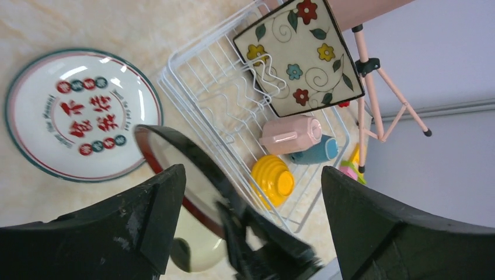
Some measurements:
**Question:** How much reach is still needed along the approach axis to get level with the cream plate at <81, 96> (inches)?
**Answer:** 8 inches

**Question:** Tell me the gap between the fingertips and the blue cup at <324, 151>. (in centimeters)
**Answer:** 44 centimeters

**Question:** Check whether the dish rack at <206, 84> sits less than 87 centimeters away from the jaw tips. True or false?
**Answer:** True

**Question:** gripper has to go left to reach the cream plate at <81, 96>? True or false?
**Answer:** True

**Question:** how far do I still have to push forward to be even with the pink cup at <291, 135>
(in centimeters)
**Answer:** 26 centimeters

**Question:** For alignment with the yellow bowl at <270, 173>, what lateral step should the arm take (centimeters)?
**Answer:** 4 centimeters to the right

